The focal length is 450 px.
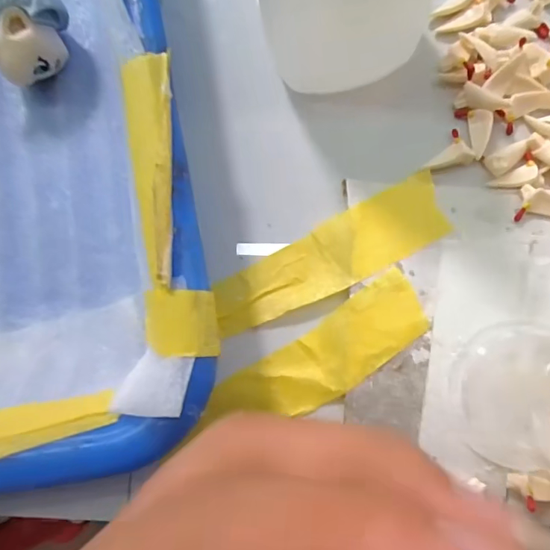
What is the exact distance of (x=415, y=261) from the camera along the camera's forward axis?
127 millimetres

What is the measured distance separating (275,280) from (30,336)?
0.071 metres

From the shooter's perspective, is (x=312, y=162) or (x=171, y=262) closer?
(x=171, y=262)

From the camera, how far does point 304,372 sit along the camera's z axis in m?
0.127

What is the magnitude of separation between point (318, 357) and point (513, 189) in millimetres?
74

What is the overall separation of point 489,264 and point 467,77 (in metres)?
0.056

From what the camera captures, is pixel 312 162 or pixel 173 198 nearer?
pixel 173 198

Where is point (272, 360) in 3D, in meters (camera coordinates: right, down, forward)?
(-0.001, 0.024, 0.128)

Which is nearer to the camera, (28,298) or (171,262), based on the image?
(171,262)

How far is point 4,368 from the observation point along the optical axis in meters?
0.126

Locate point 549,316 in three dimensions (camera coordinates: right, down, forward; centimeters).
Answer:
(7.4, 1.1, 11.9)

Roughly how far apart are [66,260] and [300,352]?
7.4 cm

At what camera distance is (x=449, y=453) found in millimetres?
116

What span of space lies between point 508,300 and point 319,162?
67 millimetres

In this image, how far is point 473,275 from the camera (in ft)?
0.405

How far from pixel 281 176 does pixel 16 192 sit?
7.9 cm

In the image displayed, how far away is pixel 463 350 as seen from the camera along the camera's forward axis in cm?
11.9

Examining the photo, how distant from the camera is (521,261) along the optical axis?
12.3 centimetres

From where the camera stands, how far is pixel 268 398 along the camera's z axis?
126mm

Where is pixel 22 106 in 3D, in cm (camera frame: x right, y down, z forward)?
(-7.8, -5.2, 14.5)

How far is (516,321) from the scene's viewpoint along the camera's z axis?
0.392 feet
